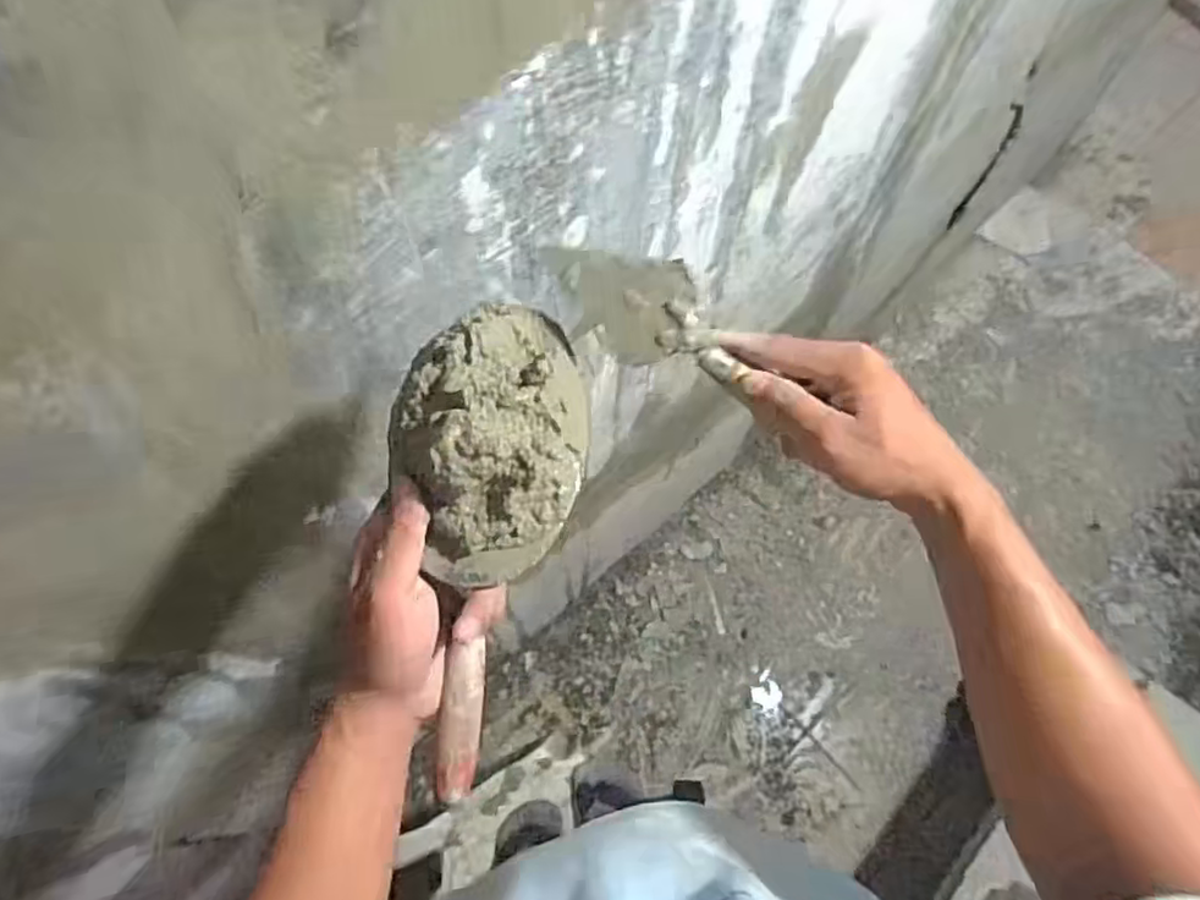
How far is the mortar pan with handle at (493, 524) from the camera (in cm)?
42.7
